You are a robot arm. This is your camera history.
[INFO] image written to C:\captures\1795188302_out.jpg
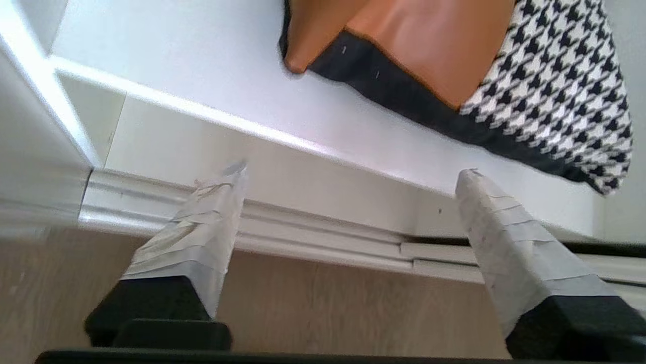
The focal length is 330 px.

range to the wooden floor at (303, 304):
84 cm
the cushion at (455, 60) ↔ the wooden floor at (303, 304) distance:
73 cm
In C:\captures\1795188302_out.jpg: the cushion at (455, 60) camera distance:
24 cm
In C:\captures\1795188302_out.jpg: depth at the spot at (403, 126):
32 cm
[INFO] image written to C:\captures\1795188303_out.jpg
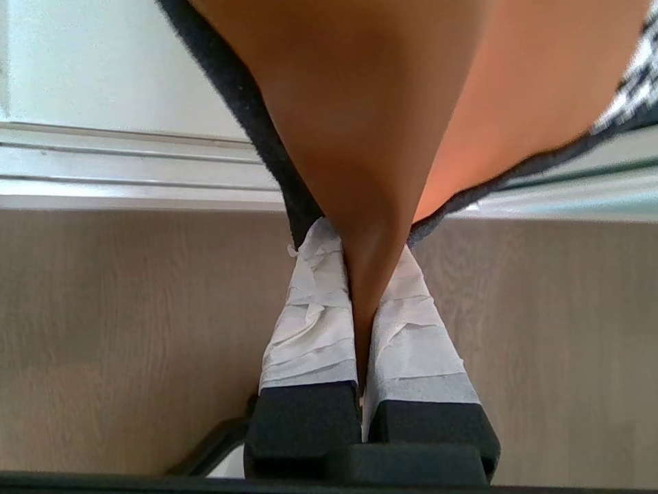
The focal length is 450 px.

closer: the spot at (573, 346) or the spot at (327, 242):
The spot at (327, 242)
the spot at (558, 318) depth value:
118 cm
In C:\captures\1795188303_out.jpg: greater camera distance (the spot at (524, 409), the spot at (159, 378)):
The spot at (524, 409)
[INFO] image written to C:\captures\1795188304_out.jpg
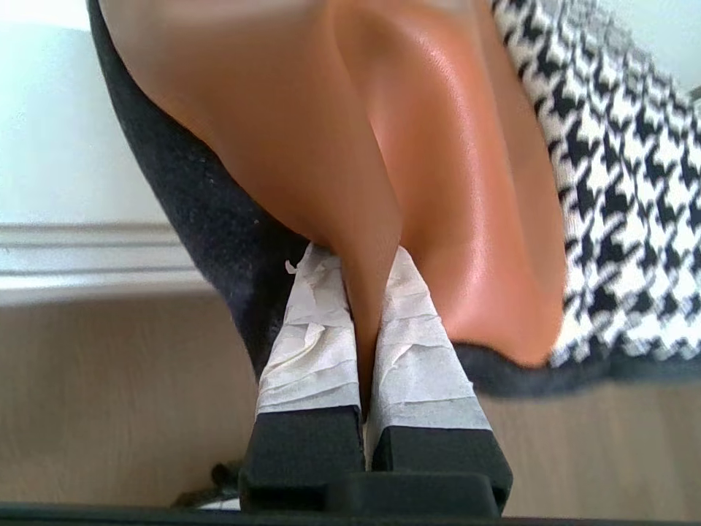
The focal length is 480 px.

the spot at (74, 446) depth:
72 cm
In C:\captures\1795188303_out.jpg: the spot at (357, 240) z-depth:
13 cm
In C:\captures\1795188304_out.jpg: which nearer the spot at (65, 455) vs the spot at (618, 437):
The spot at (65, 455)
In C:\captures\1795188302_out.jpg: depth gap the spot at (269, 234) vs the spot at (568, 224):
21 cm
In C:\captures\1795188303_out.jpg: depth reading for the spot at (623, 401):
136 cm
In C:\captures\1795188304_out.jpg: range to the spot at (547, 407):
124 cm
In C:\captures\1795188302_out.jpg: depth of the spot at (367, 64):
23 cm
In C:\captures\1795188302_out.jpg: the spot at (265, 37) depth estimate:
25 cm
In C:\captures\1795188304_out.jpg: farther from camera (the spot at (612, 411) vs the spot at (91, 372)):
The spot at (612, 411)
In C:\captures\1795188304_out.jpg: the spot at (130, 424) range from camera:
76 cm
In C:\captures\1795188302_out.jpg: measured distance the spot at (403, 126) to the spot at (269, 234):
44 cm
